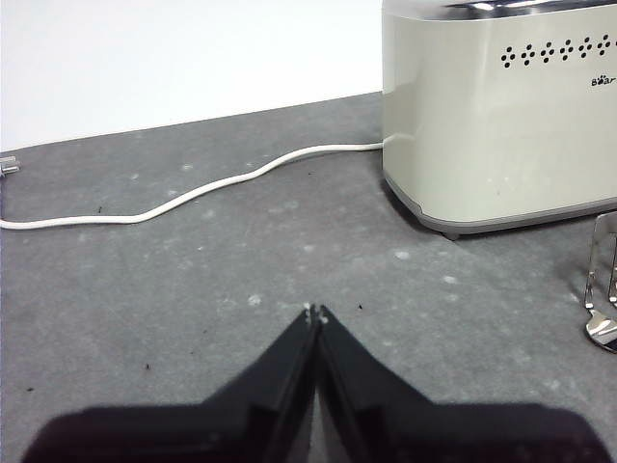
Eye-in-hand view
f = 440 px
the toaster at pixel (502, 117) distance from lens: 0.300 metres
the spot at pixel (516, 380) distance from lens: 0.248 metres
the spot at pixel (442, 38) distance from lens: 0.285 metres
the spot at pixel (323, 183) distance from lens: 0.478 metres
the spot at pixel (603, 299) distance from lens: 0.296 metres
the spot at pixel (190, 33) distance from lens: 0.660 metres
